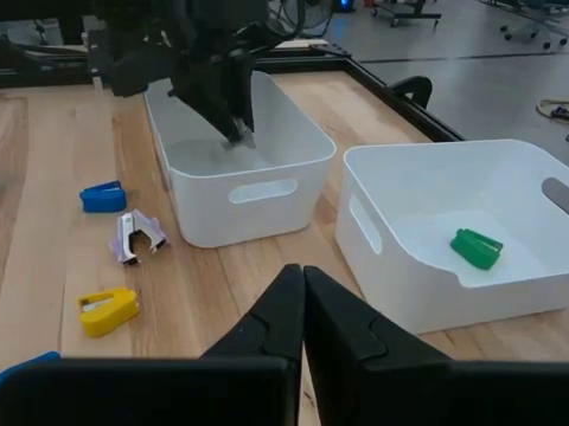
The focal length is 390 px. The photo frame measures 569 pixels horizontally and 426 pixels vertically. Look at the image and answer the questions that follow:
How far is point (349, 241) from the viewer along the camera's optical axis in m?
0.32

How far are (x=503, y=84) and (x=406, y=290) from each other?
3665 millimetres

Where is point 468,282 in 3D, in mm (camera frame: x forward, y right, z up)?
(331, 154, -58)

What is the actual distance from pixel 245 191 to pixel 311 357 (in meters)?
0.23

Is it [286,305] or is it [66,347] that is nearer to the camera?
[286,305]

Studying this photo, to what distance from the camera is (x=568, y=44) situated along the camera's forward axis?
4423mm

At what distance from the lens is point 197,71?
0.34 meters

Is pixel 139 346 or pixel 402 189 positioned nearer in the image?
pixel 139 346

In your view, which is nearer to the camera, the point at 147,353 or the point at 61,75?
the point at 147,353

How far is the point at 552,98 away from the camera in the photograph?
3.12m

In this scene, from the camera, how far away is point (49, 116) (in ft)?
1.57

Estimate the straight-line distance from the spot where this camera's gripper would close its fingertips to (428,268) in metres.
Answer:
0.15

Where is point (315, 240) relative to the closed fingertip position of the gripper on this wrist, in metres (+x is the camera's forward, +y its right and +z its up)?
(0.245, 0.023, -0.006)

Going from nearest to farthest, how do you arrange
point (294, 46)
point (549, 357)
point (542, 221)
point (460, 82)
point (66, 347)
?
point (66, 347) < point (549, 357) < point (542, 221) < point (294, 46) < point (460, 82)

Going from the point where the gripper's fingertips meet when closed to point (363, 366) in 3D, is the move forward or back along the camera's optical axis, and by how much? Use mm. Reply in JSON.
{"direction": "back", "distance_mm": 52}

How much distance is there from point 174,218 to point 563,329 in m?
0.33

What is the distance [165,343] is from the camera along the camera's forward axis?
0.26 metres

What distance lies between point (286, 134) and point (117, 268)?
0.21 m

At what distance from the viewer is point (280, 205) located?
12.68 inches

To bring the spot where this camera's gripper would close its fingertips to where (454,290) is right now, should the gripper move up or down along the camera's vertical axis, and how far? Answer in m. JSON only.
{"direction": "down", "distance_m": 0.030}

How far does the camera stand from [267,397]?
0.04 meters

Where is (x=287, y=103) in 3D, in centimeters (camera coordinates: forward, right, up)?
(39.6, 0.3, 11.1)

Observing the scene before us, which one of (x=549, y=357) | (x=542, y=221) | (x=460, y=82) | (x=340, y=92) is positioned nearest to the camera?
(x=549, y=357)

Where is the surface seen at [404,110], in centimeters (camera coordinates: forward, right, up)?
(57.6, 17.5, 15.0)

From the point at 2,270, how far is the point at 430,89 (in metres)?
0.60

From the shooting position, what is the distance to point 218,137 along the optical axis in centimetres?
46.5

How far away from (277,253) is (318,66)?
0.47m
